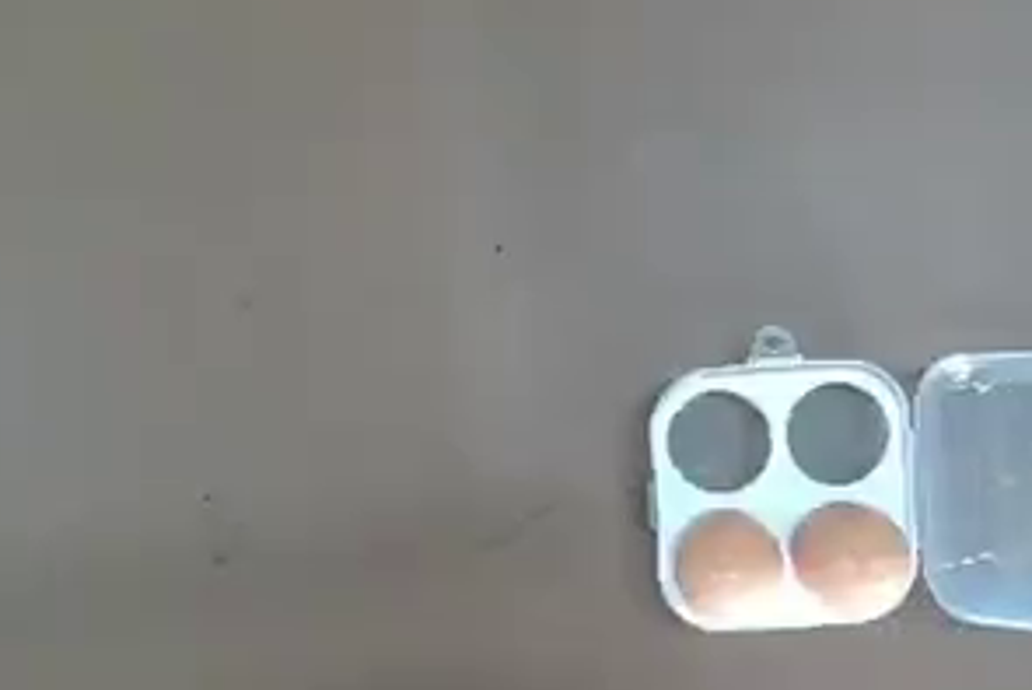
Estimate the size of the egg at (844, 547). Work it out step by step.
Physical span: about 4.7 cm
Edge pixels: (811, 514), (898, 601)
Apparent span = sqrt((898 - 811)^2 + (601 - 514)^2) = 123 px
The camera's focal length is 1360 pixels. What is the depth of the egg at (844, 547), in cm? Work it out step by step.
Distance from the camera = focal length * physical span / apparent span = 1360 * 4.7 / 123 = 52.0 cm
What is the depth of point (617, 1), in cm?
55.0
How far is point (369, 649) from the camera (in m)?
0.575
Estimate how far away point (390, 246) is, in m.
0.560
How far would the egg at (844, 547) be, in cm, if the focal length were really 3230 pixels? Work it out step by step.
Distance from the camera = focal length * physical span / apparent span = 3230 * 4.7 / 123 = 123.4 cm
